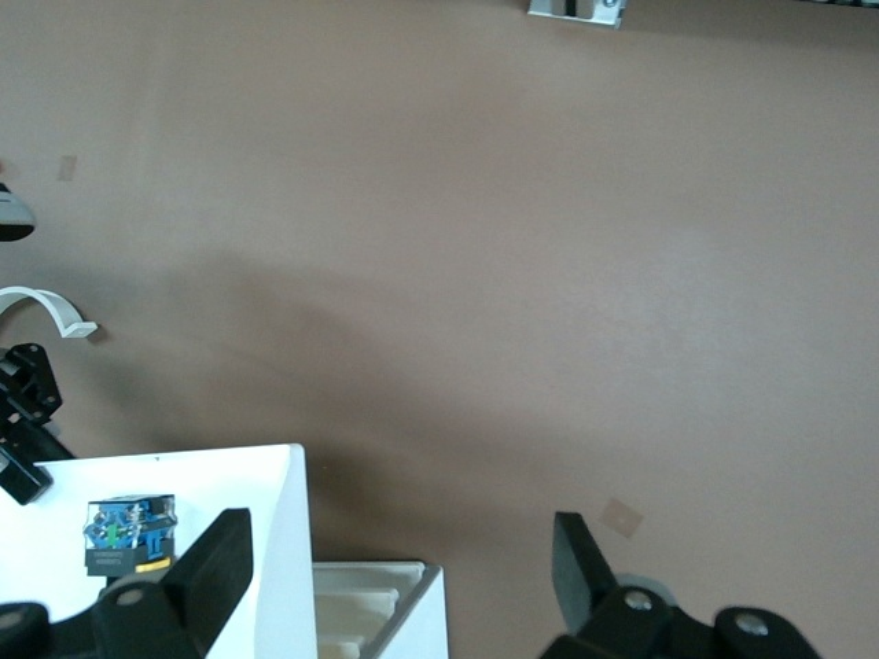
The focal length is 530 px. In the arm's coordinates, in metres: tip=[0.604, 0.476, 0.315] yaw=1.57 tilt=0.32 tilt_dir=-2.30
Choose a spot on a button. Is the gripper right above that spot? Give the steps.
Button: at (129, 536)
Going straight down, the gripper lands at: (514, 430)
Gap right in the image ~ -0.185 m
Gap up in the image ~ -0.038 m
Image right, in the arm's axes = (cos(yaw), sin(yaw)) = (cos(1.57), sin(1.57)) = (0.001, 1.000)
Image up, in the arm's axes = (-sin(yaw), cos(yaw)) = (-1.000, 0.001)
Move = gap right * image right + gap up * image up = -0.185 * (0.001, 1.000) + (-0.038) * (-1.000, 0.001) = (0.038, -0.185) m
Target = tip + move = (0.604, 0.476) + (0.038, -0.185) = (0.642, 0.291) m
Distance to move = sqrt(0.038**2 + (-0.185)**2) = 0.189 m
Lined up (within 0.02 m)? 0.189 >= 0.02, so no
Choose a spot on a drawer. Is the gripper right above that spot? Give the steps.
Drawer: at (205, 496)
Going straight down, the gripper lands at: (514, 430)
Gap right in the image ~ -0.157 m
Gap up in the image ~ -0.020 m
Image right, in the arm's axes = (cos(yaw), sin(yaw)) = (cos(1.57), sin(1.57)) = (0.001, 1.000)
Image up, in the arm's axes = (-sin(yaw), cos(yaw)) = (-1.000, 0.001)
Move = gap right * image right + gap up * image up = -0.157 * (0.001, 1.000) + (-0.020) * (-1.000, 0.001) = (0.020, -0.157) m
Target = tip + move = (0.604, 0.476) + (0.020, -0.157) = (0.624, 0.319) m
Distance to move = sqrt(0.020**2 + (-0.157)**2) = 0.158 m
Lined up (within 0.02 m)? 0.158 >= 0.02, so no
